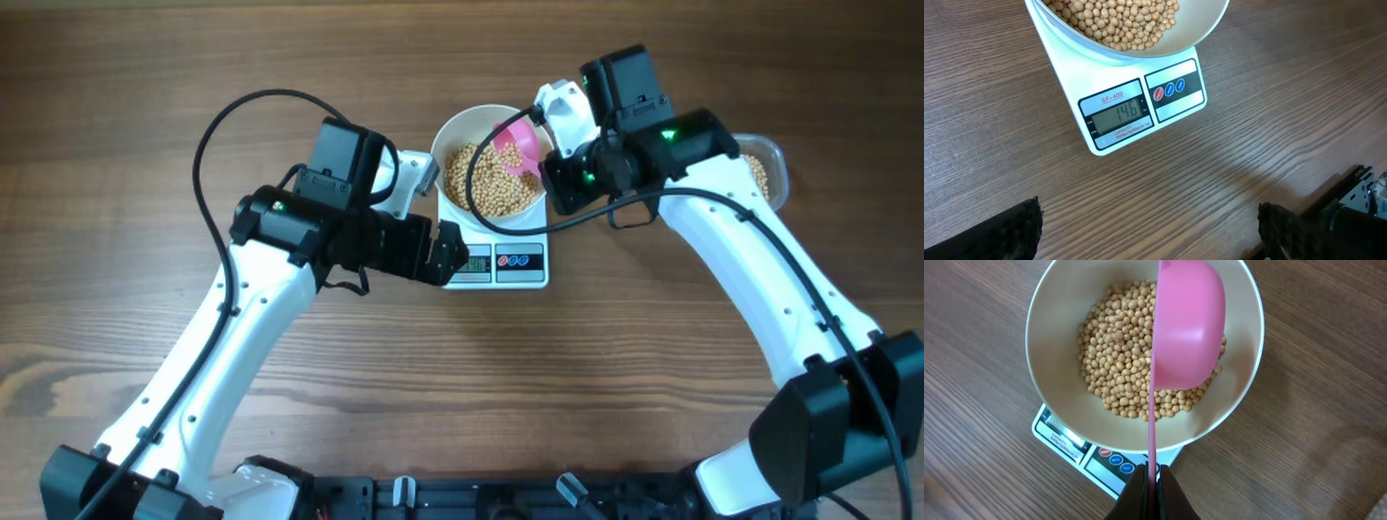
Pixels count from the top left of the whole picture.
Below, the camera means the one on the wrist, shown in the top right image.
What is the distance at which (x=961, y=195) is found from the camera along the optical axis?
20.5cm

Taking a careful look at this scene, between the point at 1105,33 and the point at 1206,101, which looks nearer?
the point at 1105,33

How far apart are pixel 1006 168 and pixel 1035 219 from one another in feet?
0.517

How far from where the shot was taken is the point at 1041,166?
0.230 m

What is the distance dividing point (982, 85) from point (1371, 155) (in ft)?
2.212

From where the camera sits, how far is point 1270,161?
1.192 feet

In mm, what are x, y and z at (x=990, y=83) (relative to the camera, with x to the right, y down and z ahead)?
(-149, -43, 209)

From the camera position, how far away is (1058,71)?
21.1cm

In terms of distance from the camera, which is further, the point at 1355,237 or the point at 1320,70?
the point at 1320,70

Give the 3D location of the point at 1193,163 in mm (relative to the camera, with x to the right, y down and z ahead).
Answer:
(48, 42, 304)

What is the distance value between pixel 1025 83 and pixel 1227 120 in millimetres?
245

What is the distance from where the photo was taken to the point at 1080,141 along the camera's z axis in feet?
0.802

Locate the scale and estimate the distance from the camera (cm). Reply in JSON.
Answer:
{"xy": [1135, 108], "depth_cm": 24.8}

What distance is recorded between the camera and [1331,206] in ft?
1.277

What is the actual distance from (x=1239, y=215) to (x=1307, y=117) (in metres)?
0.205

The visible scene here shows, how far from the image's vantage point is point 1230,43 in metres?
0.317

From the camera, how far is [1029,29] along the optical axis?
0.219 m

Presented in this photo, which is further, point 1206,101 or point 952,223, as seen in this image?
point 1206,101
